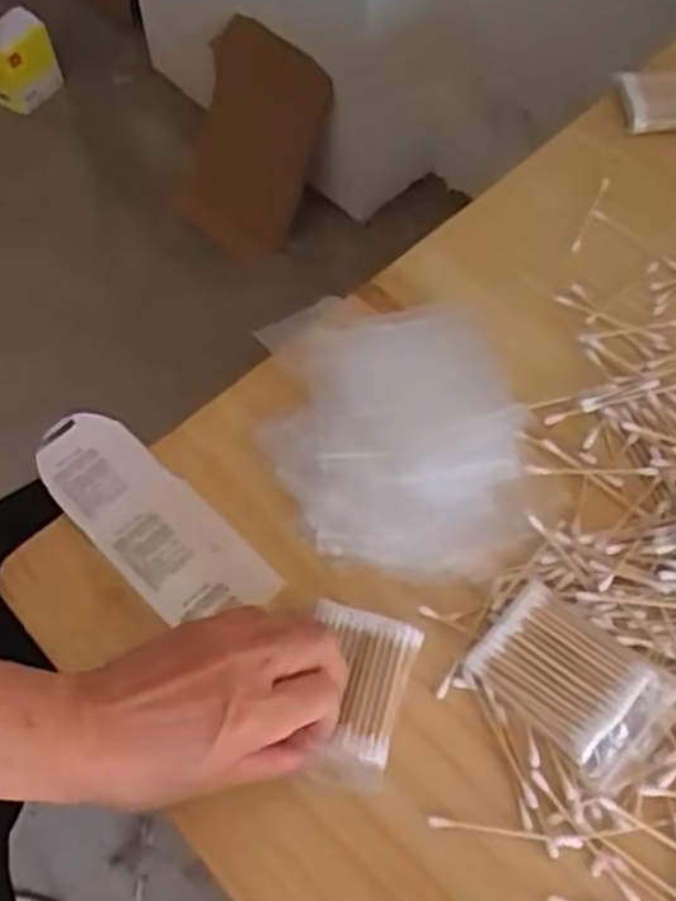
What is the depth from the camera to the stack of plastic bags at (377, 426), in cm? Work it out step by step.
Edges: (422, 308), (421, 580)
Physical span across the line of sight: about 15.8 cm
Span in the image = sqrt((422 - 421)^2 + (580 - 308)^2) = 272 px
Focal length: about 890 px
Distance = focal length * physical span / span in the image = 890 * 15.8 / 272 = 51.7 cm
